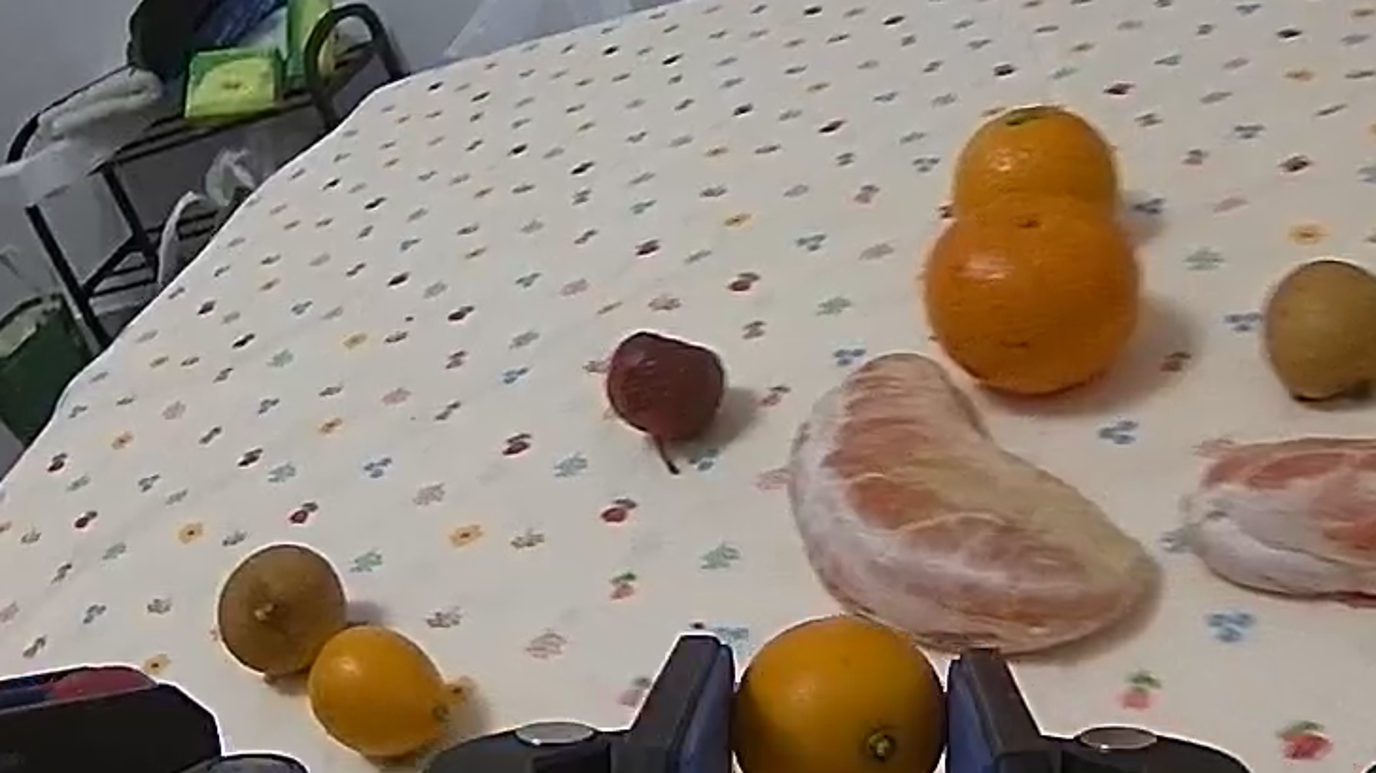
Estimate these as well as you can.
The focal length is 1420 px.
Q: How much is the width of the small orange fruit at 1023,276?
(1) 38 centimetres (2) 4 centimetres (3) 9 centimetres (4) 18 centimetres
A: (2)
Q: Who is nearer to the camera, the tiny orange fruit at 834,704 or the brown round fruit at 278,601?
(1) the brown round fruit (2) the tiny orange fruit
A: (2)
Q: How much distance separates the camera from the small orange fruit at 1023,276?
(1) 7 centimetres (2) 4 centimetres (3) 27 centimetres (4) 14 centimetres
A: (3)
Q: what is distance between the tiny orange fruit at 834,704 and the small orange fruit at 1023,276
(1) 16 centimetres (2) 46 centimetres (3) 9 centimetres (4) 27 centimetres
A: (1)
